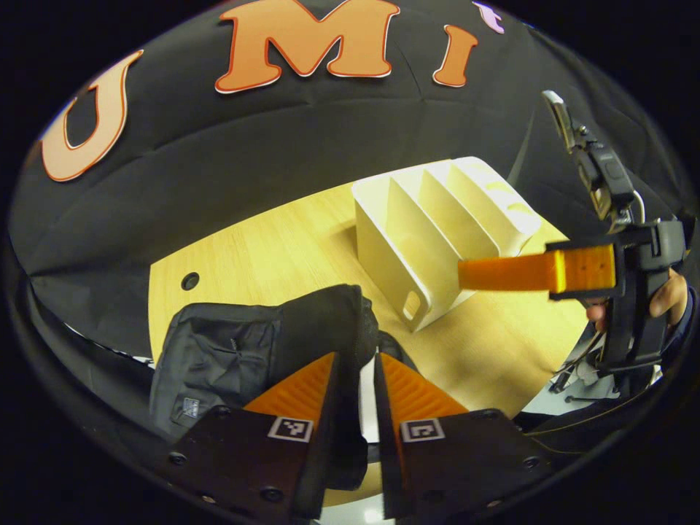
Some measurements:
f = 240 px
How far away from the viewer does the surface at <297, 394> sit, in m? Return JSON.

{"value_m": 0.087}

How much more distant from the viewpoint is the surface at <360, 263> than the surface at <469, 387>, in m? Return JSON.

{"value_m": 0.172}

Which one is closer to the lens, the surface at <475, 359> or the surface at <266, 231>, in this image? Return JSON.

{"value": "surface at <475, 359>"}

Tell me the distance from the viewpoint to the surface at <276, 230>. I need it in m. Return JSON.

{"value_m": 0.565}

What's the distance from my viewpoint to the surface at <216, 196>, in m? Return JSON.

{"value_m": 0.478}

